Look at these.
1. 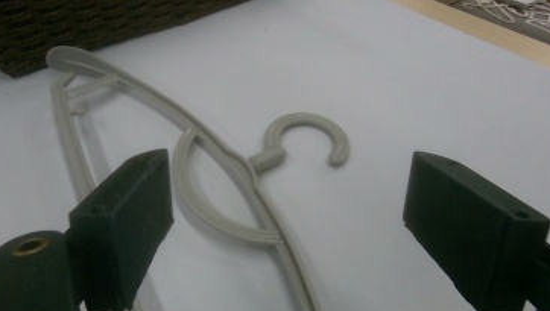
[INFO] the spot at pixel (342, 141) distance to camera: 26 cm.
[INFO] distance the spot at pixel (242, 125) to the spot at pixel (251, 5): 22 cm.
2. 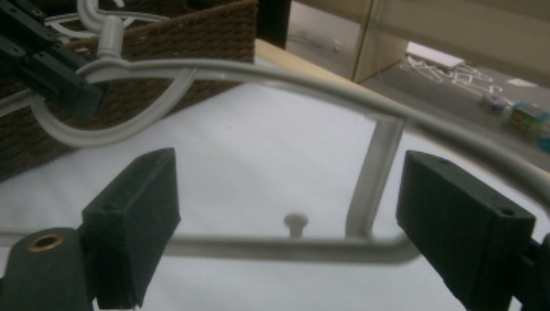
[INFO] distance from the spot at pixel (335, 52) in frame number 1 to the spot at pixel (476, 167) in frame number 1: 18 cm.
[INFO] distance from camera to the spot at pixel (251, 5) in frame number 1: 42 cm.
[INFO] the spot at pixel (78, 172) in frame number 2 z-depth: 35 cm.
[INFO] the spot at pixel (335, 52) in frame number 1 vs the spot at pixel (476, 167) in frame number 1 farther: The spot at pixel (335, 52) in frame number 1.
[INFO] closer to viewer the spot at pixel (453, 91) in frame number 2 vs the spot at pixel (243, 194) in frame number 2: The spot at pixel (243, 194) in frame number 2.
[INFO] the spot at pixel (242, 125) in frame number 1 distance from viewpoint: 27 cm.
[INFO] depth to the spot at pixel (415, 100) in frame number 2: 190 cm.
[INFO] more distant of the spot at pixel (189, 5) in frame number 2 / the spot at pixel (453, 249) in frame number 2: The spot at pixel (189, 5) in frame number 2.
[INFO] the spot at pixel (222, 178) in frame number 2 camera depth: 36 cm.
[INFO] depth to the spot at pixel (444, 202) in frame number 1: 9 cm.
